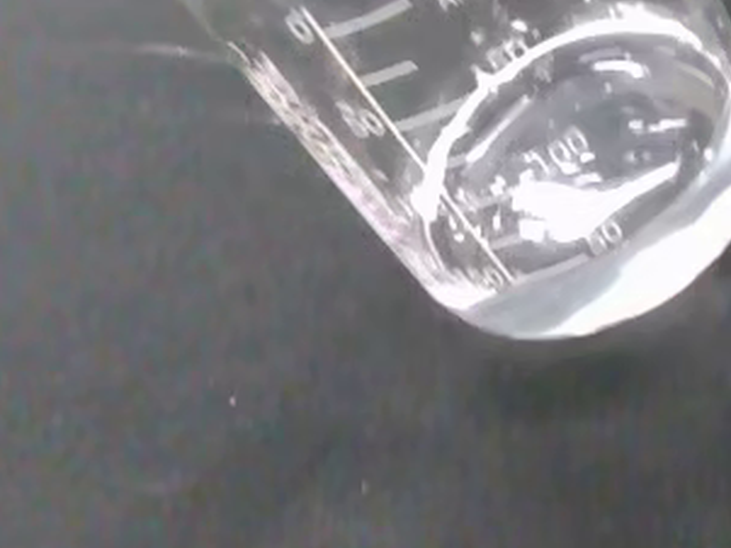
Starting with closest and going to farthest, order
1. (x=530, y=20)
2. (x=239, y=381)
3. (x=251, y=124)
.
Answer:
(x=530, y=20), (x=239, y=381), (x=251, y=124)

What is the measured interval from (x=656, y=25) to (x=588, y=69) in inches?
0.53

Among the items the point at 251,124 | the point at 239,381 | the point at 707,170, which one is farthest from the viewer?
the point at 251,124

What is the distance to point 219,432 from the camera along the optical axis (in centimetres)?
26.1

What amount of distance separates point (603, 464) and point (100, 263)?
13.8 cm

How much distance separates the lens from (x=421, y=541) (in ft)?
0.727

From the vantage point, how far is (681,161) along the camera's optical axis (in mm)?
218

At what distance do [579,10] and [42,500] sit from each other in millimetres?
139

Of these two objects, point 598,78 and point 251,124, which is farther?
point 251,124

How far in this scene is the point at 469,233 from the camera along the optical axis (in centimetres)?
22.0

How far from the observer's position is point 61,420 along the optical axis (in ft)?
0.944

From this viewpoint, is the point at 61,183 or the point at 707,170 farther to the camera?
the point at 61,183

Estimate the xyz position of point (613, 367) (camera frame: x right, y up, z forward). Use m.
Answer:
(0.037, -0.014, 0.222)

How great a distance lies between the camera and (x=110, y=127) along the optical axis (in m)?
0.344

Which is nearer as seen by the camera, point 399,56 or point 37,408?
point 399,56

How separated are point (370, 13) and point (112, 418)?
116 millimetres

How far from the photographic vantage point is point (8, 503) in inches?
11.08

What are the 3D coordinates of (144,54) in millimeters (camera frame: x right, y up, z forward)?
(-51, 51, 356)

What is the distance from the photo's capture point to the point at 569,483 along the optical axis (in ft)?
0.698

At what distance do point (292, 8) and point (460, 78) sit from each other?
0.079 feet

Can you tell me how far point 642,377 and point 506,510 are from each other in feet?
0.093

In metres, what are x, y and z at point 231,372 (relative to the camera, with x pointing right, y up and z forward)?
(-0.024, -0.018, 0.270)

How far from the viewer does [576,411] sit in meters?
0.221
